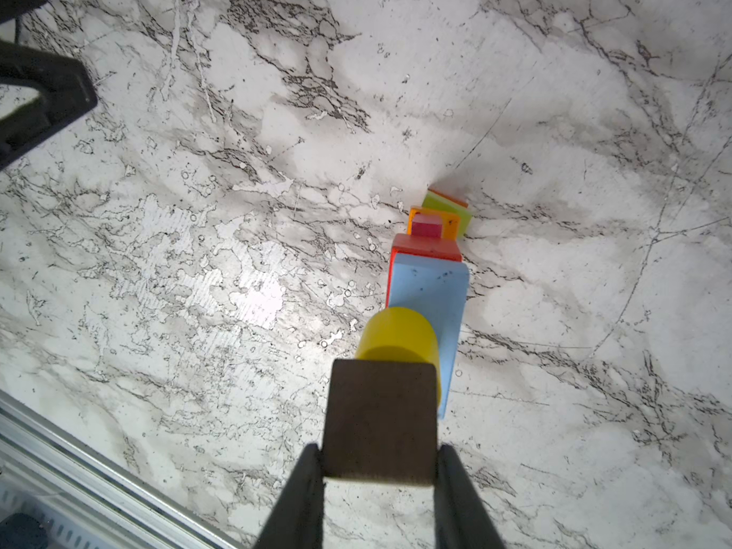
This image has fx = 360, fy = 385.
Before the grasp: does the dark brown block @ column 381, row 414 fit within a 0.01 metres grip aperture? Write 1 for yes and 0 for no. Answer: 0
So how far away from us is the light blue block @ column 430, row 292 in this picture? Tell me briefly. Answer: It's roughly 0.134 metres from the lens.
